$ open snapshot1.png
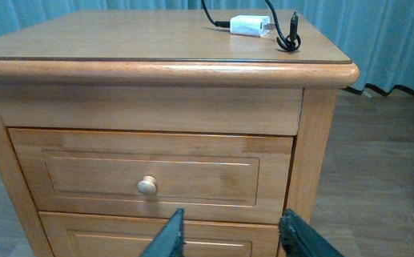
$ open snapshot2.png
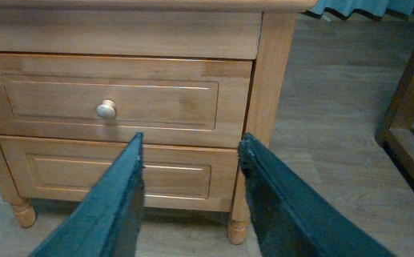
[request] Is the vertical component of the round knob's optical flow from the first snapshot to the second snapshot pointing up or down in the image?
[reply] up
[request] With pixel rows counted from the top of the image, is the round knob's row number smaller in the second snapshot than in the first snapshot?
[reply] yes
